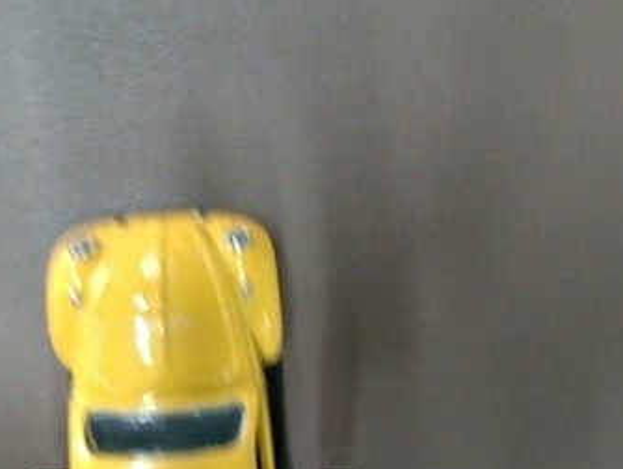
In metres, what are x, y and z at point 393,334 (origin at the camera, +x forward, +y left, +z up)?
(0.163, -0.018, -0.022)

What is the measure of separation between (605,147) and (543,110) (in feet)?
0.052

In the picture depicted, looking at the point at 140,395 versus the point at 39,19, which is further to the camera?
the point at 39,19

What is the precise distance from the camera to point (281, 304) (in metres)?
0.160

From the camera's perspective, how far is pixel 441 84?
158 mm

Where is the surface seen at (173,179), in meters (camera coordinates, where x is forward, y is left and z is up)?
(0.155, 0.030, 0.012)

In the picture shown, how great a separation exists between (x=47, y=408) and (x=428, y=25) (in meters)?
0.119

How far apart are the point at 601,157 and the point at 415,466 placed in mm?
80

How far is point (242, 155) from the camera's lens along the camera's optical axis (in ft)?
0.510

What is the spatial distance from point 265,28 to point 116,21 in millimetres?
32

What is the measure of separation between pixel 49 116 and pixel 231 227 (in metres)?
0.048

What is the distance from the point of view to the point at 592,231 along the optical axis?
165 millimetres

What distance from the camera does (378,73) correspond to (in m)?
0.157

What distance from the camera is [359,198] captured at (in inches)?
6.27

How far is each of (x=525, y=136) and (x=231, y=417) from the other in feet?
0.285

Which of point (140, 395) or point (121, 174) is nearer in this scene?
point (140, 395)

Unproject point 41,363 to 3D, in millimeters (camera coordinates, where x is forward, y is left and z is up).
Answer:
(156, 60, -29)

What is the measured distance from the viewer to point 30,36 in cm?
14.9

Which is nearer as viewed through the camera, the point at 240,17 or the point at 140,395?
the point at 140,395

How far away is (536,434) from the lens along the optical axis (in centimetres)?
16.8

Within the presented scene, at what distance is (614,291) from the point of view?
0.547 ft
